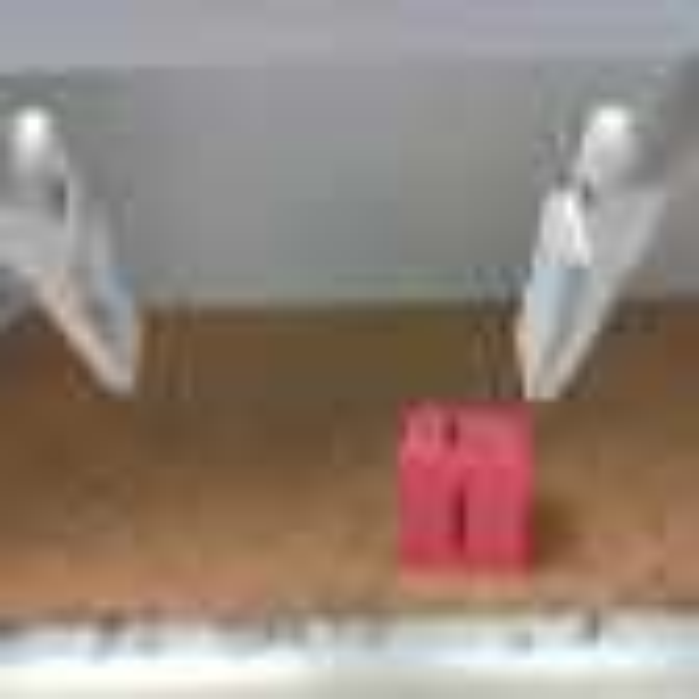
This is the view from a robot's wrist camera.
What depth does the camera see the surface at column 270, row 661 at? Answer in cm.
~22.1 cm
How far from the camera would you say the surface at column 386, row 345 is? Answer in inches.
~16.1 in
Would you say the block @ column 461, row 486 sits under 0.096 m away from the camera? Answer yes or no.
no
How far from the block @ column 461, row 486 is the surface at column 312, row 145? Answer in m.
~0.281 m
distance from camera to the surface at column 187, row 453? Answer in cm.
~30.9 cm
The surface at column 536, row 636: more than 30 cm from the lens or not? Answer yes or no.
no
